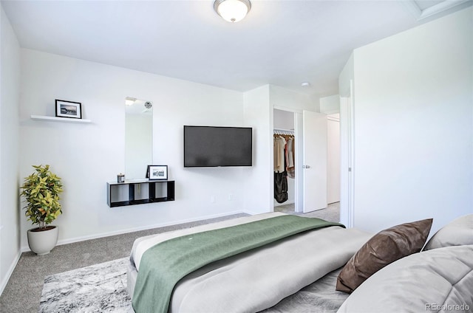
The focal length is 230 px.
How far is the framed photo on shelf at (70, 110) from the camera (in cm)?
302.3
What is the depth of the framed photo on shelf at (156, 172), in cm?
368.2
